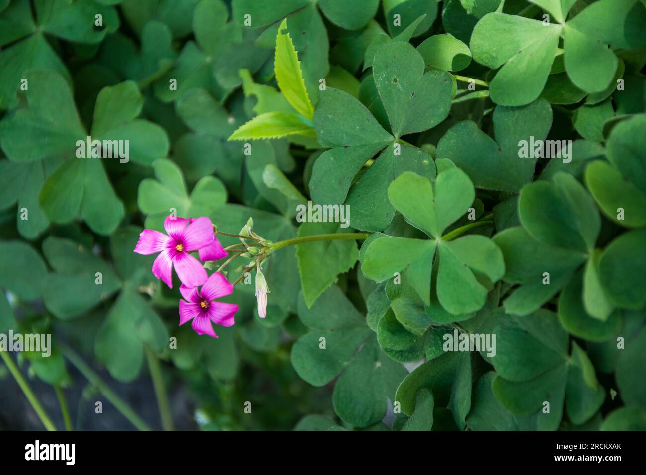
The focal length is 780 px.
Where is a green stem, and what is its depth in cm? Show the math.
Pixel: (316, 238)
Opposite edges: (267, 248), (368, 232)
Size in pixels = √((368 - 267)² + (248 - 232)²) = 102 px
Actual size ≈ 2.6 cm
Depth = focal length × actual size / size in pixels = 780 × 2.6 / 102 = 19.9 cm
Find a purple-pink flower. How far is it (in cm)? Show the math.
Pixel: (181, 249)
Opposite edges: (134, 251), (225, 251)
Size in pixels = 225 - 134 = 91 px
Actual size ≈ 2.2 cm
Depth = focal length × actual size / size in pixels = 780 × 2.2 / 91 = 18.9 cm
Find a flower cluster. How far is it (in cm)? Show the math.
Pixel: (194, 271)
Opposite edges: (164, 221), (228, 325)
Size in pixels = √((228 - 164)² + (325 - 221)²) = 122 px
Actual size ≈ 2.9 cm
Depth = focal length × actual size / size in pixels = 780 × 2.9 / 122 = 18.5 cm
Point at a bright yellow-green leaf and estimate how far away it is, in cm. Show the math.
Pixel: (290, 73)
Opposite edges: (280, 25), (303, 116)
Size in pixels = √((303 - 280)² + (116 - 25)²) = 94 px
Actual size ≈ 2.4 cm
Depth = focal length × actual size / size in pixels = 780 × 2.4 / 94 = 19.9 cm
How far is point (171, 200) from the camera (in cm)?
24.0
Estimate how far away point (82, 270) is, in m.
0.258
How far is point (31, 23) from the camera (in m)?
0.240
